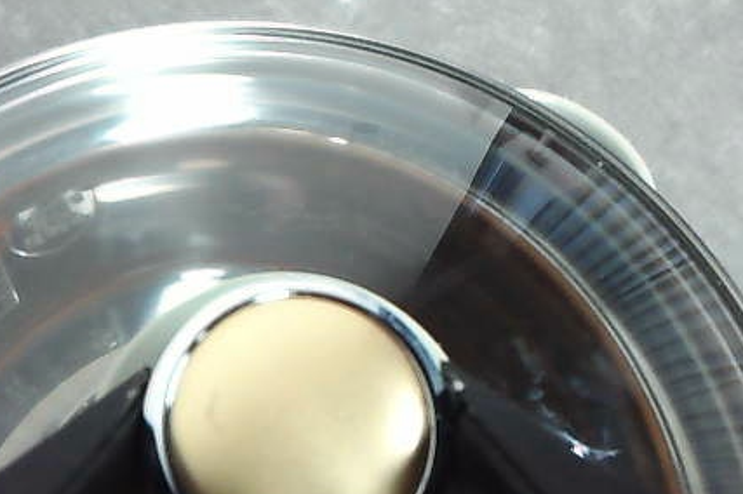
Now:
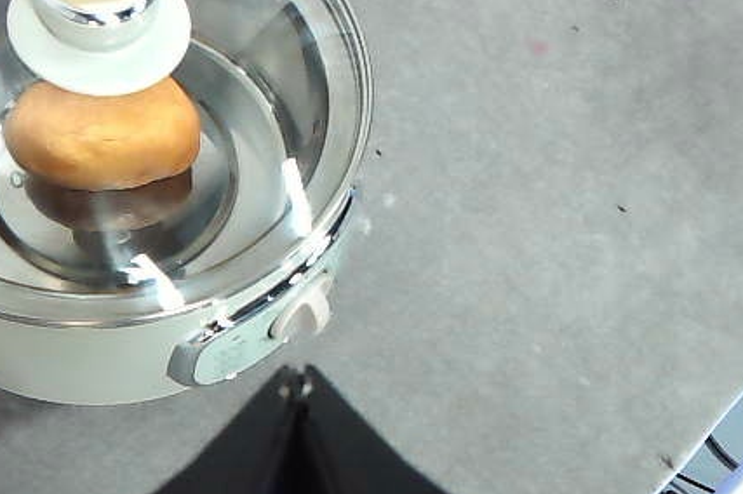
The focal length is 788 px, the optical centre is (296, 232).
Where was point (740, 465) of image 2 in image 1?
out of view
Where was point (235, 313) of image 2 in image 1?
out of view
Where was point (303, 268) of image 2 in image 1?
out of view
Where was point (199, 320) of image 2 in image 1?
out of view
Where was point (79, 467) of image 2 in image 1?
out of view
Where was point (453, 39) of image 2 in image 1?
[704, 229]
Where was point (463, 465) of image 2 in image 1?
out of view
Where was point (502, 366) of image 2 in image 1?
out of view
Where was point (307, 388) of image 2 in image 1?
on the gripper
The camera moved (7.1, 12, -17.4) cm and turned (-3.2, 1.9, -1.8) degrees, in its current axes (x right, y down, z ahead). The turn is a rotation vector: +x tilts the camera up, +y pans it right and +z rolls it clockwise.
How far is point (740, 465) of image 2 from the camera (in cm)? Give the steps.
In image 1: out of view, so can't triangulate
Depth by eye ~ 45.8 cm
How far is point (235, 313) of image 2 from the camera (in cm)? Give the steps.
In image 1: out of view, so can't triangulate
Depth by eye ~ 32.6 cm
